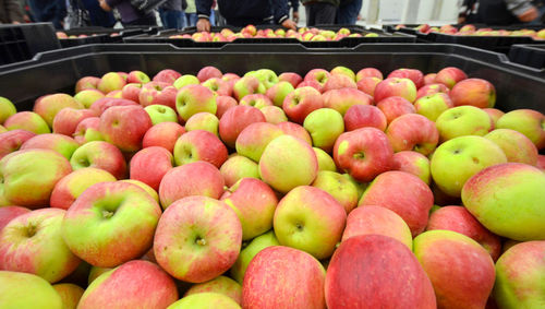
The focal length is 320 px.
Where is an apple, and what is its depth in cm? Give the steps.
Location: (111, 224)
Edge pixels: (65, 241), (158, 204)
Apparent size = √((158 - 65)² + (241 - 204)²) = 100 px
Actual size ≈ 7.8 cm
Depth = focal length · actual size / apparent size = 320 · 7.8 / 100 = 25.0 cm
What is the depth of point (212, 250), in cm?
24.2
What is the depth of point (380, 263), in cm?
21.4
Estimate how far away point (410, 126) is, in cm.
34.6
